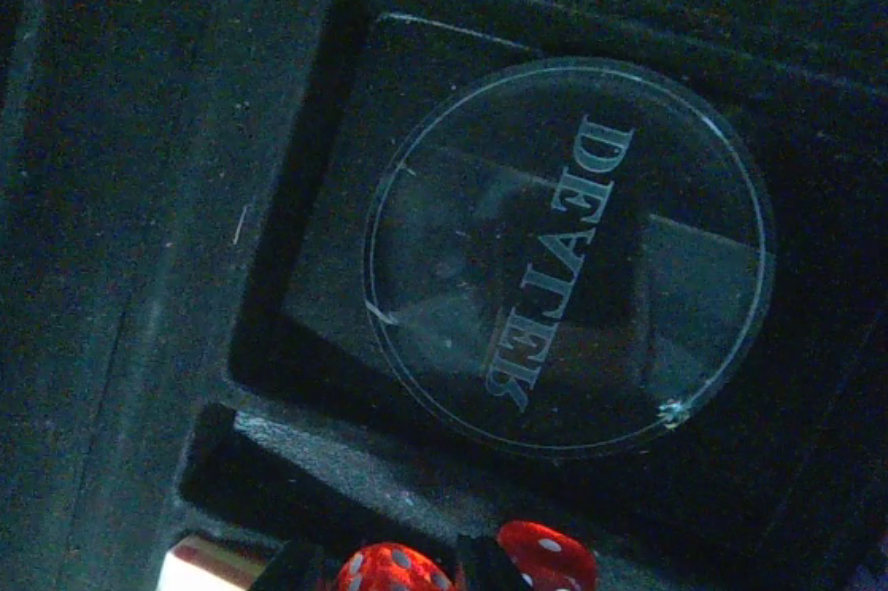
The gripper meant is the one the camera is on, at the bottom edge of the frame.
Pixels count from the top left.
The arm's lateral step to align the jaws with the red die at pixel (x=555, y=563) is 2.6 cm to the right.
